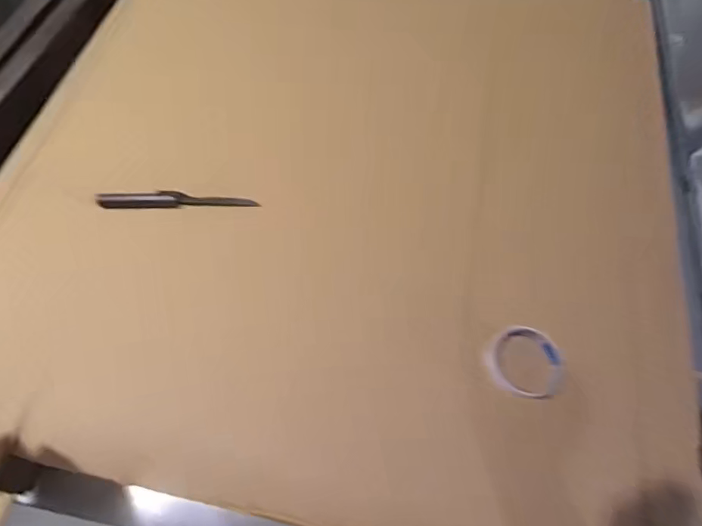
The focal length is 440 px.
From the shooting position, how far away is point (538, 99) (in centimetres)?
87.8

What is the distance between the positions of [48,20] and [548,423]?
102.5cm

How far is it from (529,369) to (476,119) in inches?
22.14

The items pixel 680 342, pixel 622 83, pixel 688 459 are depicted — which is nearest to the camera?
pixel 688 459

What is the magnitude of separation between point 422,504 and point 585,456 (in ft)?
0.690

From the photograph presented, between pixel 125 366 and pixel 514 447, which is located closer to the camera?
pixel 514 447

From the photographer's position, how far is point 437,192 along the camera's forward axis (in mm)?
1014

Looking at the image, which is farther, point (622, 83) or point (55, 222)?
point (622, 83)

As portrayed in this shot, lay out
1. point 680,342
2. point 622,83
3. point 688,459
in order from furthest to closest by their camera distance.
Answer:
1. point 622,83
2. point 680,342
3. point 688,459

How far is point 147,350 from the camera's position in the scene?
0.614m

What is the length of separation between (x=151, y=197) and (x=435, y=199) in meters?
0.610

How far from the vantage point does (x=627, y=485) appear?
20.12 inches

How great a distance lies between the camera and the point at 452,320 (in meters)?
0.589

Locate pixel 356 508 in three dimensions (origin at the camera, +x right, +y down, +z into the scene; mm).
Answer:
(8, 338, 612)

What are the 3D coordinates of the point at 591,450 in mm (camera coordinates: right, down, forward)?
(292, 228, 539)

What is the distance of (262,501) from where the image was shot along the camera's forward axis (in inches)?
24.60

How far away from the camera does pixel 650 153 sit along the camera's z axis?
689mm

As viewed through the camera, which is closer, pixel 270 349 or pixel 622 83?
pixel 270 349

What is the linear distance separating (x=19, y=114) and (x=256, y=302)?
0.487 m

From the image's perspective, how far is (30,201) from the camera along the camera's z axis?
0.650m

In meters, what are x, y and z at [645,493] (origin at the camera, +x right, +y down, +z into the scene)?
(0.335, 0.262, 0.505)

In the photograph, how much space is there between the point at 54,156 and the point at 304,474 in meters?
0.609

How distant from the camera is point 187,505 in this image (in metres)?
0.535
